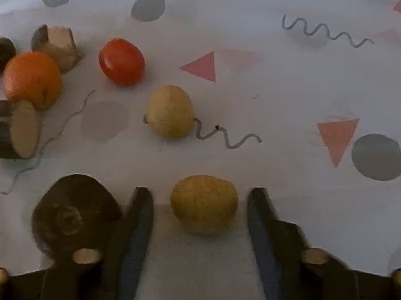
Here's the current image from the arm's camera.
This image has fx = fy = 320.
Query: For the tan round fruit @ (205, 204) and the tabletop @ (361, 87), whose distance to the camera is larger?
A: the tan round fruit
B: the tabletop
Result: B
Query: how wide would u say the tan round fruit @ (205, 204) is
Result: 0.027 m
